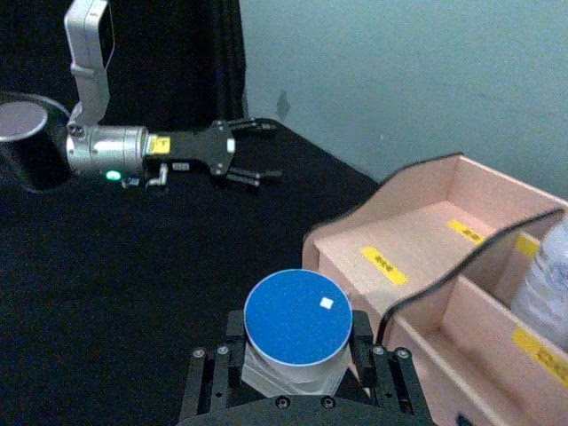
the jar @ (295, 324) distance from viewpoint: 14.7 centimeters
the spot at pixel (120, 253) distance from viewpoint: 44.9 centimeters
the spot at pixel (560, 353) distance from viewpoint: 20.0 centimeters
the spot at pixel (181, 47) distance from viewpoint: 89.8 centimeters
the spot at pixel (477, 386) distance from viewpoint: 24.8 centimeters
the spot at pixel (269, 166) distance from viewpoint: 66.8 centimeters
